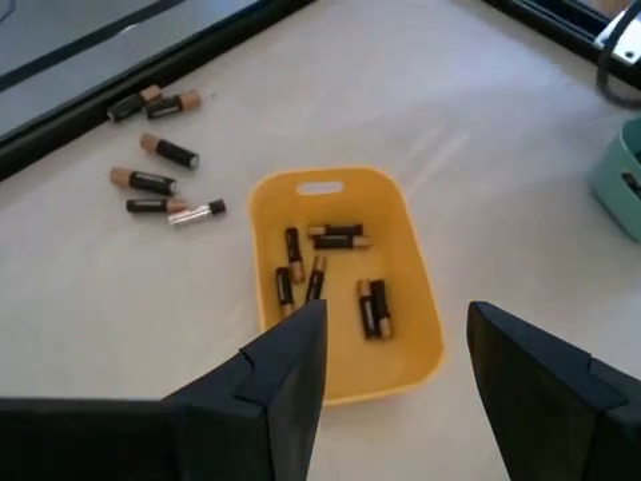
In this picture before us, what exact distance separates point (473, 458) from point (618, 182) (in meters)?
0.257

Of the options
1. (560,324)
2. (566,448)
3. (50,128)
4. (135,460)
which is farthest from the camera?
(50,128)

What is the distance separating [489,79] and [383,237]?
9.87 inches

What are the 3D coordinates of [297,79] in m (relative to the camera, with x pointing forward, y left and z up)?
(0.431, 0.022, 0.159)

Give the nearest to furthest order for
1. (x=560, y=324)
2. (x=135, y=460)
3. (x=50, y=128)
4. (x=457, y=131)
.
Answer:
(x=135, y=460) → (x=560, y=324) → (x=50, y=128) → (x=457, y=131)

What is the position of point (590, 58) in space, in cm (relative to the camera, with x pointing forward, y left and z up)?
(47.6, -31.1, 20.9)

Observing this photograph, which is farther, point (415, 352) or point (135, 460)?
point (415, 352)

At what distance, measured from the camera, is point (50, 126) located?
36.1cm

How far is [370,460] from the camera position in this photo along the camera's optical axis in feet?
0.871

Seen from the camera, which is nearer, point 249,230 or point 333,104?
point 249,230

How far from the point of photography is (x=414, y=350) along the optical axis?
27.9cm

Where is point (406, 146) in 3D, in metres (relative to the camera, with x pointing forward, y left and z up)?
(0.396, -0.080, 0.087)

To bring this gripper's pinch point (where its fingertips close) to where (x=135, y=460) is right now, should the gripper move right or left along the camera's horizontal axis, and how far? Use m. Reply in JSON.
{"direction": "left", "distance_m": 0.032}

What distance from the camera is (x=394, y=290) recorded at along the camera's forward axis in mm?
309

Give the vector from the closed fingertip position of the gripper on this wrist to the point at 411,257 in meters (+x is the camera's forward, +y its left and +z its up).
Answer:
(0.174, -0.044, 0.009)

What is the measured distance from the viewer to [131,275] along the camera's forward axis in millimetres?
318

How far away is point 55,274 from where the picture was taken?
31.5cm

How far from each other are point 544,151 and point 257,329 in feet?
1.035

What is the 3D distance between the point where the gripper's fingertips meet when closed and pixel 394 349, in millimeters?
200

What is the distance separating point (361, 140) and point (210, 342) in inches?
8.64

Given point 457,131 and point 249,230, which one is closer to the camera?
point 249,230

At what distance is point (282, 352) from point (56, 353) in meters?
0.273

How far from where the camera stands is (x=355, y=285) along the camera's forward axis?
321mm

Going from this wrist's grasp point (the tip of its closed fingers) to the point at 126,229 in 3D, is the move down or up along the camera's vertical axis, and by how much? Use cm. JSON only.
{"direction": "up", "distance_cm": 2.9}

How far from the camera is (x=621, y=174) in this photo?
344 millimetres

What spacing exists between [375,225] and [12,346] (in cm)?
25.8

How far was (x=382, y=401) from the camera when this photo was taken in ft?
0.930
